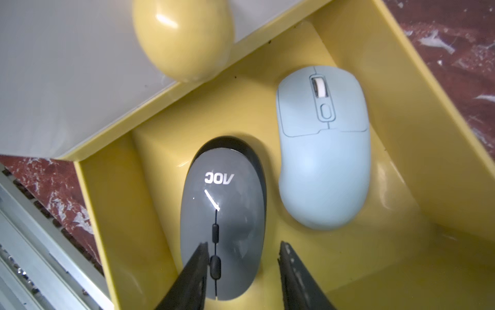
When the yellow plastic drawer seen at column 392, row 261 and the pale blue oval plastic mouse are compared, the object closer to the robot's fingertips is the pale blue oval plastic mouse.
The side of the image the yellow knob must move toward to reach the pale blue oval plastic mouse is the right.
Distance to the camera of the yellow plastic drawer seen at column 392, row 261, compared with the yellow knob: farther.
